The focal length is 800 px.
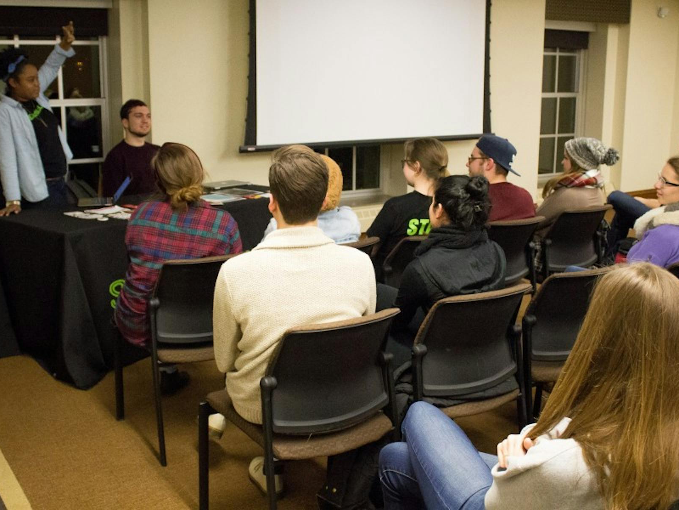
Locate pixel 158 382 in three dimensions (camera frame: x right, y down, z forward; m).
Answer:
(-0.66, 0.47, 2.92)

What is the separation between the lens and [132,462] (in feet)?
9.81

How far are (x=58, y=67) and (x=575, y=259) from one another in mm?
3252

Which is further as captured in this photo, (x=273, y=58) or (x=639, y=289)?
(x=273, y=58)

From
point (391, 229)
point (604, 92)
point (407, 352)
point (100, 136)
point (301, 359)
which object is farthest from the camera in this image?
point (604, 92)

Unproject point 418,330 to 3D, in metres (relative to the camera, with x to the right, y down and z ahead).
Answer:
(0.26, 0.24, 2.58)

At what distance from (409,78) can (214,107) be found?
1.77 meters

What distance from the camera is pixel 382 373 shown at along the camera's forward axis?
7.72 ft

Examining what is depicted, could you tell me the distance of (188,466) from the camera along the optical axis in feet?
9.71

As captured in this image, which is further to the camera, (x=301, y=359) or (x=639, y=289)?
(x=301, y=359)

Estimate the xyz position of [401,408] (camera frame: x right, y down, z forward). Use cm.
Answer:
(19, 48, 248)

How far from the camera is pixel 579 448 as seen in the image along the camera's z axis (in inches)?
51.6

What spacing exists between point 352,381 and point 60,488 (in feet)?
4.04

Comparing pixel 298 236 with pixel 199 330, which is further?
pixel 199 330

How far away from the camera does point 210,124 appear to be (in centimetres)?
562

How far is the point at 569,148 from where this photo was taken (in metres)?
4.44

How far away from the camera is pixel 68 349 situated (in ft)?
12.1

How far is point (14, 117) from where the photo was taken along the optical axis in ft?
14.6

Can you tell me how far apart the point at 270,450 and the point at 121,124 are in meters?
3.76

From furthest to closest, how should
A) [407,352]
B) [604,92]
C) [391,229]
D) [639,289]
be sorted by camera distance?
[604,92] > [391,229] > [407,352] > [639,289]

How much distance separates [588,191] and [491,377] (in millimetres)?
2187

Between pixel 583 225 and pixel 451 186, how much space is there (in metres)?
1.82

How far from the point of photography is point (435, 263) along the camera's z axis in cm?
262
